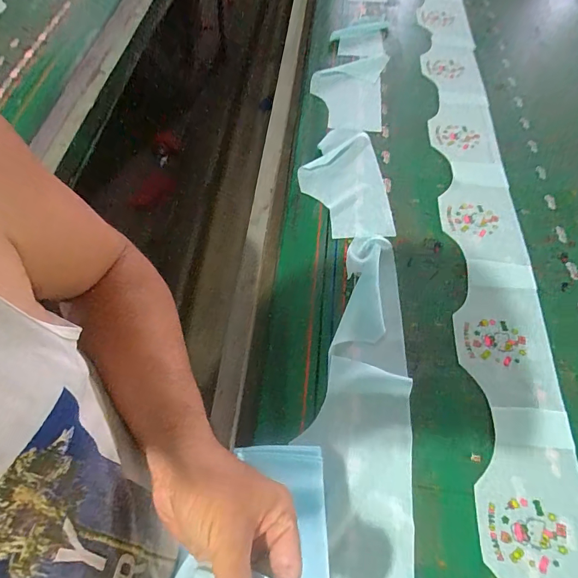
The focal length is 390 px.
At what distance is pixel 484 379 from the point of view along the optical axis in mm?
552

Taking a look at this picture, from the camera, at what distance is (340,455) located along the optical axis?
0.49 meters

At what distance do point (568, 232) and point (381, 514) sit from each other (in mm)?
592

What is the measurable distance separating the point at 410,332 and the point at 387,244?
16.1 cm

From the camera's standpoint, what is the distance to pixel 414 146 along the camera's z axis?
0.81 meters

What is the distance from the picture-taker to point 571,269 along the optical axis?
2.156 ft

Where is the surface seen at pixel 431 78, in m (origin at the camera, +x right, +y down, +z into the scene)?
(0.358, -0.529, 0.984)

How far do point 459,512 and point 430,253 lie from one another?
382 millimetres

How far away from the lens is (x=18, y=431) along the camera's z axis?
221 millimetres

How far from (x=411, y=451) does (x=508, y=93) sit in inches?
37.95

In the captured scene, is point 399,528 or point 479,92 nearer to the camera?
point 399,528

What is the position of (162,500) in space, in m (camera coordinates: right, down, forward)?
(-0.099, 0.166, 0.306)

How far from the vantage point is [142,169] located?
1515 millimetres

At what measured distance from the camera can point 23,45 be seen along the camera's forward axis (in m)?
0.97

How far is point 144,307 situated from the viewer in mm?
382

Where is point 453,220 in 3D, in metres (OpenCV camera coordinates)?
(0.294, -0.123, 0.701)

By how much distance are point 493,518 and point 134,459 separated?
16.37 inches

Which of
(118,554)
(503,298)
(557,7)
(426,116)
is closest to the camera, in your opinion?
(118,554)

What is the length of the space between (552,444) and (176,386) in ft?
1.61

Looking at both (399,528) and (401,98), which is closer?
(399,528)

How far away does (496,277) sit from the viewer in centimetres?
64.1

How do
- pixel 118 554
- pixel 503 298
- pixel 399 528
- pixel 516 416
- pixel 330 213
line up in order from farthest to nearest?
1. pixel 330 213
2. pixel 503 298
3. pixel 516 416
4. pixel 399 528
5. pixel 118 554

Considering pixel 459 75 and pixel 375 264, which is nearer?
pixel 375 264
